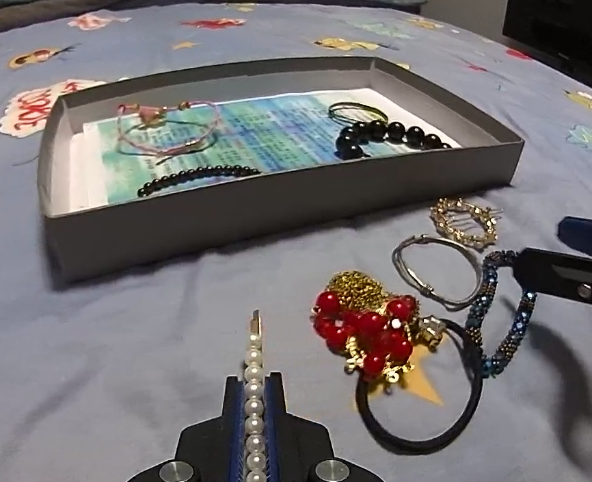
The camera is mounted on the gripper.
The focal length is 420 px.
What's the depth to pixel (124,446)? Round it.
Approx. 4 inches.
Which of these two is further from the camera: pixel (513,194), pixel (559,419)?
Pixel (513,194).
What's the camera's distance to pixel (132,194)? Round it.
Approx. 9 inches.
I'd like the distance from the camera to pixel (502,63). Round it.
Approx. 28 inches.
Pixel (143,357) closer than pixel (104,218)? Return a boolean.
True
Next, the distance between pixel (502,63) and pixel (132,194). Round it.
Approx. 30 inches.
Give an estimate of the distance between pixel (124,446) and pixel (104,218). Round it.
Approx. 4 inches.
